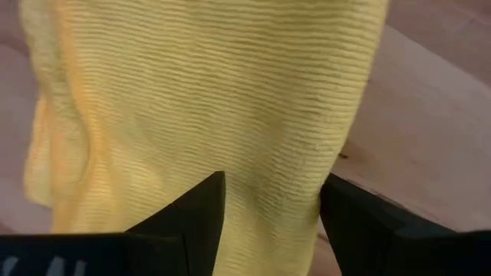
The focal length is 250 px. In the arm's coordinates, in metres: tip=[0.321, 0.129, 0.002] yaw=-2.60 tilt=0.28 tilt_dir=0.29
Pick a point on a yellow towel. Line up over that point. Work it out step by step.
Yellow towel: pixel (195, 87)
Where the gripper would land: (274, 181)
Error right in the picture ~ -0.037 m
Error up in the picture ~ 0.040 m
Picture right, in the arm's axes = (cos(yaw), sin(yaw)) = (cos(-2.60), sin(-2.60)) = (-0.857, -0.516)
Picture up, in the arm's axes = (-sin(yaw), cos(yaw)) = (0.516, -0.857)
Move = error right * picture right + error up * picture up = -0.037 * (-0.857, -0.516) + 0.040 * (0.516, -0.857) = (0.052, -0.015) m
Goal = tip + move = (0.321, 0.129) + (0.052, -0.015) = (0.373, 0.114) m
Distance to move = sqrt(0.052**2 + (-0.015)**2) = 0.054 m
Already lined up (within 0.02 m)? 0.054 >= 0.02, so no
